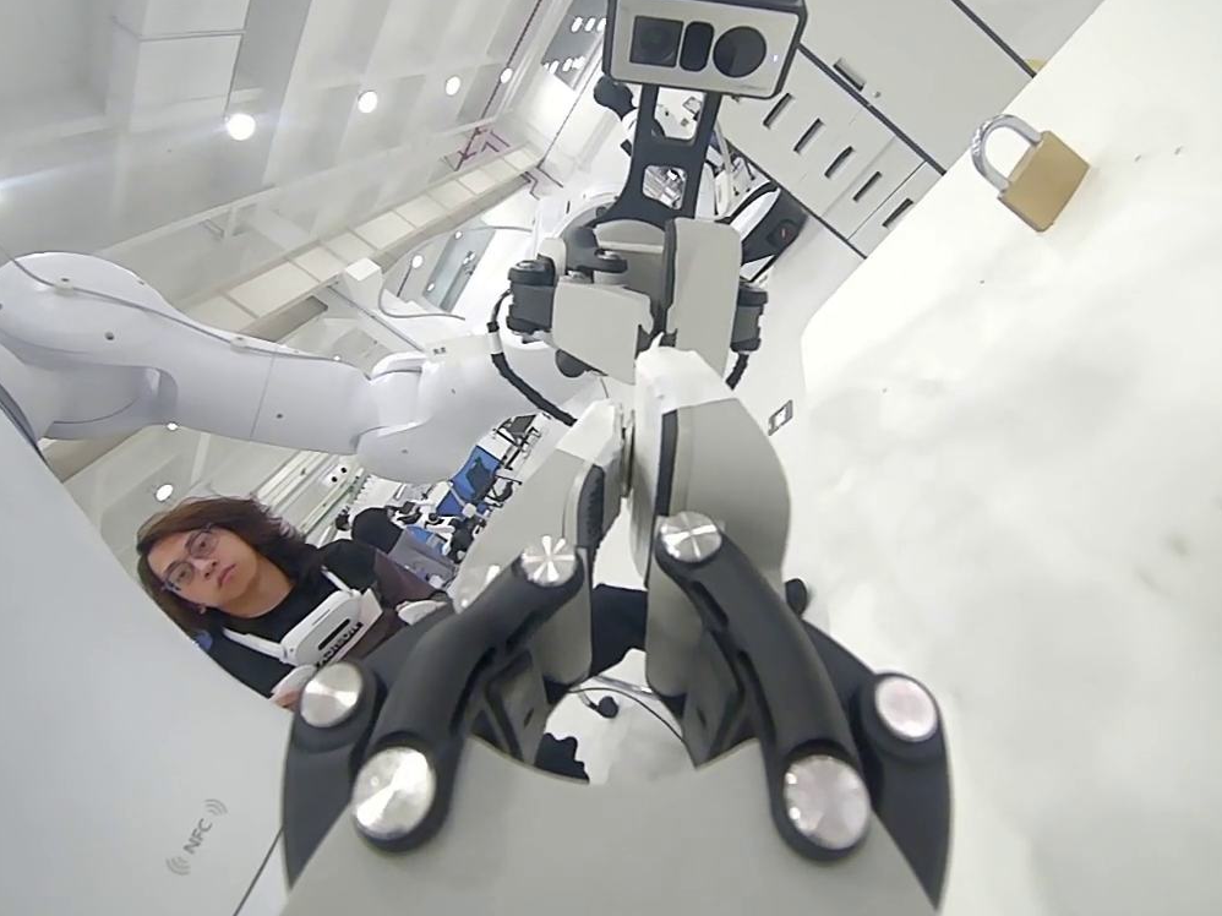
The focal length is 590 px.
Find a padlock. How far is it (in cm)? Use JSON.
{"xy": [1048, 172], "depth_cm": 31.5}
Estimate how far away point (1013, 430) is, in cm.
26.6
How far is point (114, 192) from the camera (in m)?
3.38
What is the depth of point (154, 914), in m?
0.27
